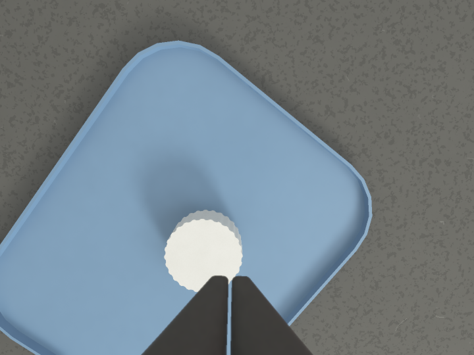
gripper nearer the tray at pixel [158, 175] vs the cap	cap
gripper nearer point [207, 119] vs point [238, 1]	point [207, 119]
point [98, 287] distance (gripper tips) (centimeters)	18.2
